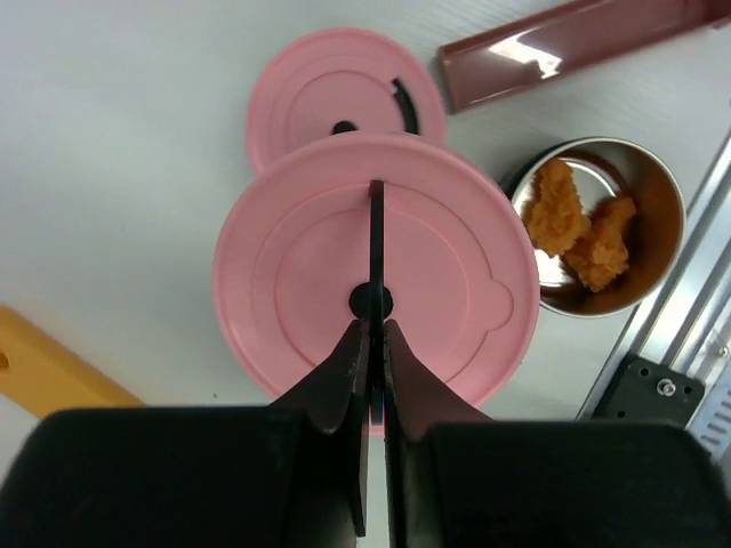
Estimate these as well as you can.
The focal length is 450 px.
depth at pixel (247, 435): 33 millimetres
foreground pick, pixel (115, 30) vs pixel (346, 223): Pixel (346, 223)
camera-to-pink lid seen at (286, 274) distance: 169 millimetres
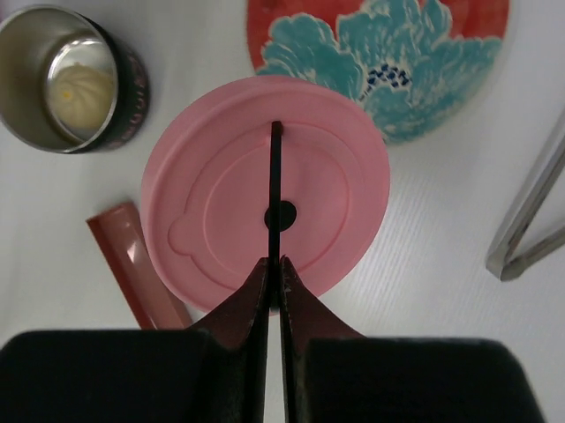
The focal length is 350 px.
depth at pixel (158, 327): 378 millimetres
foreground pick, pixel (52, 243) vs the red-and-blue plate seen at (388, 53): The red-and-blue plate seen at (388, 53)
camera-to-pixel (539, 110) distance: 306 millimetres
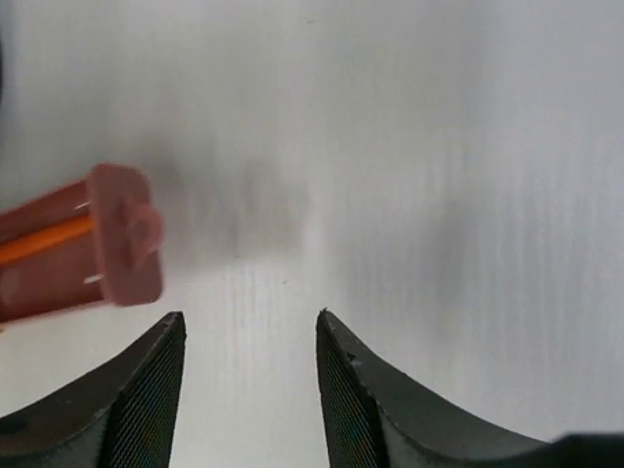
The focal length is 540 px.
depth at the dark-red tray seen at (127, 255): 178 millimetres
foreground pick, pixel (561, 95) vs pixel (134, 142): Pixel (561, 95)
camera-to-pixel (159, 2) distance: 240 millimetres
